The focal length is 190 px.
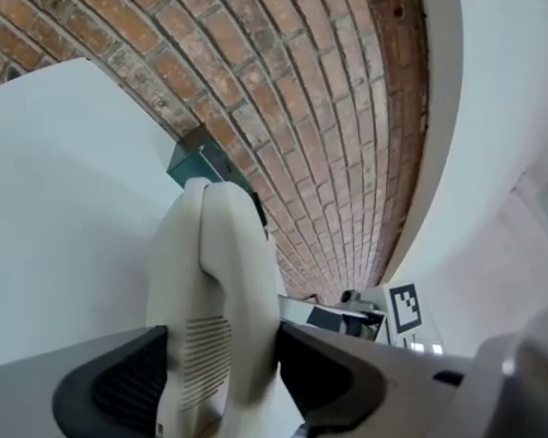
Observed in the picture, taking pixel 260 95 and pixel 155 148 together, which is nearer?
pixel 155 148

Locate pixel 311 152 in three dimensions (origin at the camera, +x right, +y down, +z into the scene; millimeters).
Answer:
(111, -188, 548)

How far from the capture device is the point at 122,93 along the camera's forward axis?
0.255m

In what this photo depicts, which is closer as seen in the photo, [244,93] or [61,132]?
[61,132]

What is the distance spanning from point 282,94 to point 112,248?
0.440m

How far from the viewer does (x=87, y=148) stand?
14.9 cm

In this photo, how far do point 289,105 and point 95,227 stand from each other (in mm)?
449

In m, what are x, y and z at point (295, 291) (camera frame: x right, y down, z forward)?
(0.189, 0.584, 1.516)

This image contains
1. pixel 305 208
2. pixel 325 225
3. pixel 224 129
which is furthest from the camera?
pixel 325 225

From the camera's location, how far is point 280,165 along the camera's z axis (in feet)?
1.787

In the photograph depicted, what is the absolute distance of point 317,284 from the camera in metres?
1.514

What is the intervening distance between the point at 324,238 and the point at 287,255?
0.197 meters

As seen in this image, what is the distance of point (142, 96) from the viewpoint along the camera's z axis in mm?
288

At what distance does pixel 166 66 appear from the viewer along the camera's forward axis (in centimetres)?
27.2

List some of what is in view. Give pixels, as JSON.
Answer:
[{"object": "desk telephone", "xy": [211, 289]}]

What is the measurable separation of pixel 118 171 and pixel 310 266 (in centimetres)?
114.0

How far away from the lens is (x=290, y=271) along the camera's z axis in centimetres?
114.5

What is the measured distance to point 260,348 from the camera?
70mm
